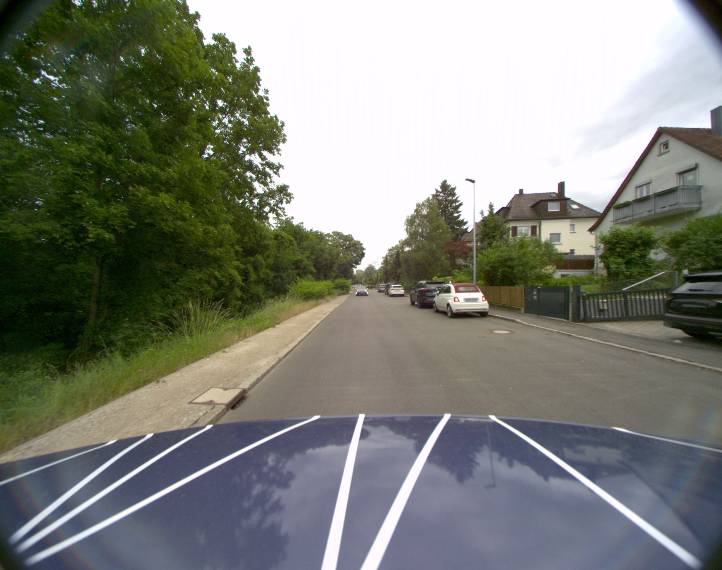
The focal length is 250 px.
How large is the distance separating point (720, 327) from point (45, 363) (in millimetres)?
15653

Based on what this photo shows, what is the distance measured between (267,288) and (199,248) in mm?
18080

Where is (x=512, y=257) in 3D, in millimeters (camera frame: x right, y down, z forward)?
(7030, -1401, 11888)

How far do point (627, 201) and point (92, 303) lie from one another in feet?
97.4

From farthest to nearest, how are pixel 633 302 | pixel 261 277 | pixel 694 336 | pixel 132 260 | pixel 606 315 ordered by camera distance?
pixel 261 277, pixel 633 302, pixel 606 315, pixel 132 260, pixel 694 336

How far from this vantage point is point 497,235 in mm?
18529

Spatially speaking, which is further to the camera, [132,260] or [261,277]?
[261,277]

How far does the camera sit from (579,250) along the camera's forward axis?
27914mm

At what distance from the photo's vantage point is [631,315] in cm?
821

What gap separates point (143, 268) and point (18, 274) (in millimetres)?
4268

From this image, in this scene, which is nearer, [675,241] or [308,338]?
[308,338]

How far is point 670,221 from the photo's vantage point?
14849 mm

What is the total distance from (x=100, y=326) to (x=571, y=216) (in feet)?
126

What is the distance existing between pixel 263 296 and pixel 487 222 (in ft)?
64.5

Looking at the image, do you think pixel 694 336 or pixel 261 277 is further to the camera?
pixel 261 277

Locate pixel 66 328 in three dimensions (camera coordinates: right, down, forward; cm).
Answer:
(-968, 134, 830)

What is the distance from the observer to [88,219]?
17.4 feet

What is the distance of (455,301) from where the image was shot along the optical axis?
10646 mm

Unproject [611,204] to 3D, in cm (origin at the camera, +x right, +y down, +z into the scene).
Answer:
(1780, -597, 1814)

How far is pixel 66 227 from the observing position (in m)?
5.62

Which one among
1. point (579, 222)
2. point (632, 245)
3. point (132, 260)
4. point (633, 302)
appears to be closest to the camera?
point (132, 260)

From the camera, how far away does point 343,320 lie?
12.0 m

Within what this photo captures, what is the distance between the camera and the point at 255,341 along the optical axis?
741 cm
